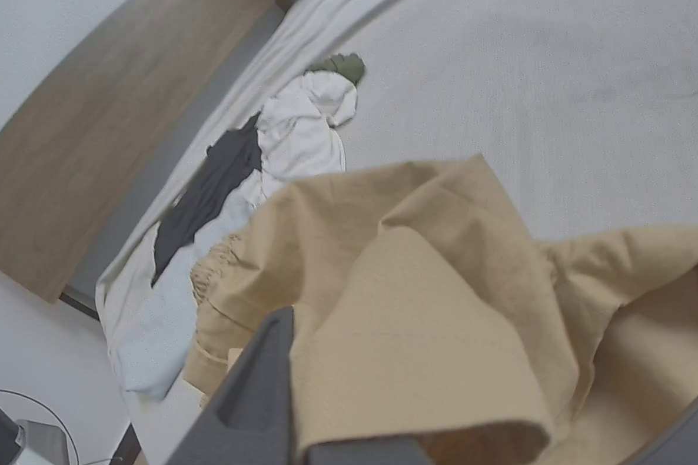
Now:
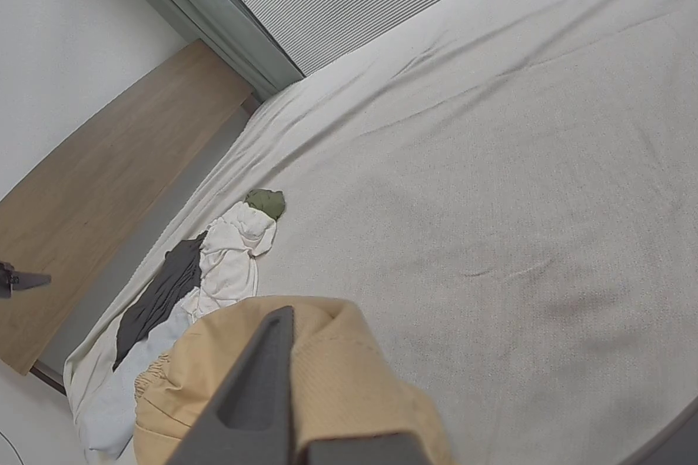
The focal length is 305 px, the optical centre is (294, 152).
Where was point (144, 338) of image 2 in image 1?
[189, 242]
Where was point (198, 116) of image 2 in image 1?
[232, 9]
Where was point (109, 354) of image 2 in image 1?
[146, 269]
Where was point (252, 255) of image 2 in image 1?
[331, 124]
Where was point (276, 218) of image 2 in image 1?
[356, 82]
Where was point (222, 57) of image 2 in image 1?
out of view
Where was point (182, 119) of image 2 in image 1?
[214, 12]
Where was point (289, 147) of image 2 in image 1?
[352, 18]
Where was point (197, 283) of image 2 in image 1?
[256, 167]
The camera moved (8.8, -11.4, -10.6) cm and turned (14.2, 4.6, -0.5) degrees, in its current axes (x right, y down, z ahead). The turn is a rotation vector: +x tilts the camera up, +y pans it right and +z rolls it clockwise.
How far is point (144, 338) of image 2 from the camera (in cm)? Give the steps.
Same point in image 1: (189, 242)
Lens distortion: too large to triangulate
Estimated depth ≈ 49.7 cm
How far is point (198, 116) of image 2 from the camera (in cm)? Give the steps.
Same point in image 1: (232, 9)
Lens distortion: too large to triangulate
Estimated depth ≈ 129.9 cm
